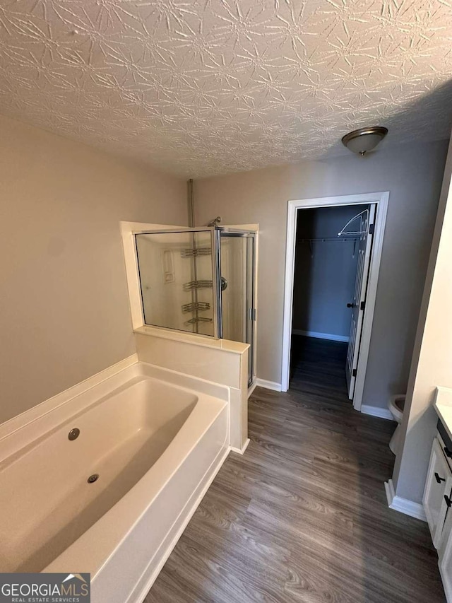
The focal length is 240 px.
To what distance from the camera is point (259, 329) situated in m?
2.78

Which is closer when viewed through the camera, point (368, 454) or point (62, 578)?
point (62, 578)

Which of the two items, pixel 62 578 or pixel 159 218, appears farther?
pixel 159 218

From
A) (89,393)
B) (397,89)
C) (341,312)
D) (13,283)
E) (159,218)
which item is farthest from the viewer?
(341,312)

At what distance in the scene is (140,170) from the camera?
2.13 meters

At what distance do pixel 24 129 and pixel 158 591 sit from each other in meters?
2.54

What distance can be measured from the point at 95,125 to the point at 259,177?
4.90ft

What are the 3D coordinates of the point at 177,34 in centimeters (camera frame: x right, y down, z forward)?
(-16, -90, 82)

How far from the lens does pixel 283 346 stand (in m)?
2.67

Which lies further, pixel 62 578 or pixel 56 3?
pixel 62 578

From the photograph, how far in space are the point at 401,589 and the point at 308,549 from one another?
0.44m

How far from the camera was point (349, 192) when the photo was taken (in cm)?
211

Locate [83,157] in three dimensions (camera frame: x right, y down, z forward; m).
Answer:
(-0.99, -0.99, 1.68)

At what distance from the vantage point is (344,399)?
2.65 metres

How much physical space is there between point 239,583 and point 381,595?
69 centimetres

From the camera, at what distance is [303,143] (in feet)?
5.77

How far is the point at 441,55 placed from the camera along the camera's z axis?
0.93m

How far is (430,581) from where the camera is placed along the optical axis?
4.03ft

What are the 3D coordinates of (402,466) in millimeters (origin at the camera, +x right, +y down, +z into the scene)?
(1092, 1020, 1497)

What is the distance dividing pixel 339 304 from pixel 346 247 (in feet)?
3.10

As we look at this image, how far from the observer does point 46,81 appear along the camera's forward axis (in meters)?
1.03

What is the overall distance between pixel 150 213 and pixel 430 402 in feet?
8.17

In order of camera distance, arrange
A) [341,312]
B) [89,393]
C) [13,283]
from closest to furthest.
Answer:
[13,283] < [89,393] < [341,312]
